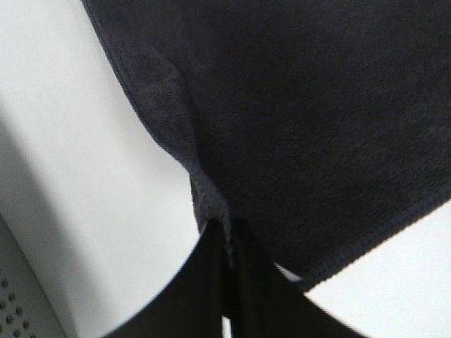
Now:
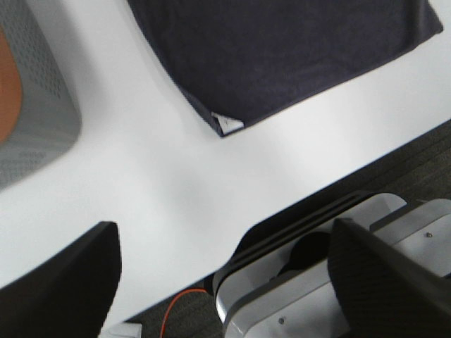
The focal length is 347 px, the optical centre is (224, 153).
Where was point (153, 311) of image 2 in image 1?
out of view
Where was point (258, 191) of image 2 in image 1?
out of view
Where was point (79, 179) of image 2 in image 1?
out of view
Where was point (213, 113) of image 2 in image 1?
out of view
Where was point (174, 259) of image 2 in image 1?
out of view
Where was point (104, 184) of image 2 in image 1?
out of view
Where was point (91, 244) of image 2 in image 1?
on the gripper
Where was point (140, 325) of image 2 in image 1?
out of view
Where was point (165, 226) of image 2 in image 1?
out of view
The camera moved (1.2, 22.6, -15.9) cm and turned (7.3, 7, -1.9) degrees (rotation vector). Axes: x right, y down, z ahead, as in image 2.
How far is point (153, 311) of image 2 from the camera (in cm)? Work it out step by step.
Same point in image 1: out of view, so can't triangulate
Estimated depth ≈ 106.0 cm
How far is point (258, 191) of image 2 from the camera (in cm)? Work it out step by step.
Same point in image 1: out of view, so can't triangulate
Estimated depth ≈ 39.6 cm
